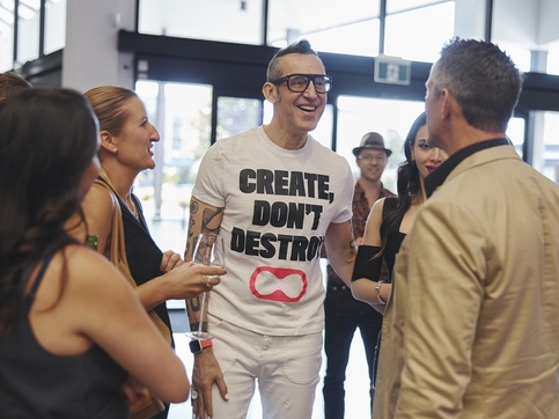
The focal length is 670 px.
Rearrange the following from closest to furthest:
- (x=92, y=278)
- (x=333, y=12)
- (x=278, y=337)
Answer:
(x=92, y=278) < (x=278, y=337) < (x=333, y=12)

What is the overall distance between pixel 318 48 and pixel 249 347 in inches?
234

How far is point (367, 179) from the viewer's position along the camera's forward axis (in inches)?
163

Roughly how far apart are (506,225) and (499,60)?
0.33 m

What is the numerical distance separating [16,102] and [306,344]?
4.44 feet

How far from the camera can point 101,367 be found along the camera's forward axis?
45.5 inches

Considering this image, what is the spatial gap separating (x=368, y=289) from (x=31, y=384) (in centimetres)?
129

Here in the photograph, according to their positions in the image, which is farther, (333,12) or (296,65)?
(333,12)

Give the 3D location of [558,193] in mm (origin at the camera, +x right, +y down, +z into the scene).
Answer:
(586, -33, 1403)

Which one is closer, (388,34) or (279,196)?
(279,196)

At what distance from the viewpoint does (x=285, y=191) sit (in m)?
2.21

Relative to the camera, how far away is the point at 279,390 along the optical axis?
217cm

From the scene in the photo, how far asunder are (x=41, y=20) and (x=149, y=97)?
229 cm

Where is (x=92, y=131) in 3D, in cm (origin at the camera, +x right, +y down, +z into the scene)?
(-32, -13, 114)

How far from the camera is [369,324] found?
347 centimetres

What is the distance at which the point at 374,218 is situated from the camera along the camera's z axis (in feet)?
7.78

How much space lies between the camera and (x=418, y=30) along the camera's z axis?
8.09m

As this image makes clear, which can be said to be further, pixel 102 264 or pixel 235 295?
pixel 235 295

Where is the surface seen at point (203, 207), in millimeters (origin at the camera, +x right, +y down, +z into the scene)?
(-251, -6, 2200)

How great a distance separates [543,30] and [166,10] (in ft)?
16.5

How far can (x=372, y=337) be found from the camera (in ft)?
11.2

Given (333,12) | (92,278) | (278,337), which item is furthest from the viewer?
(333,12)

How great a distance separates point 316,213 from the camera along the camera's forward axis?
7.35 ft
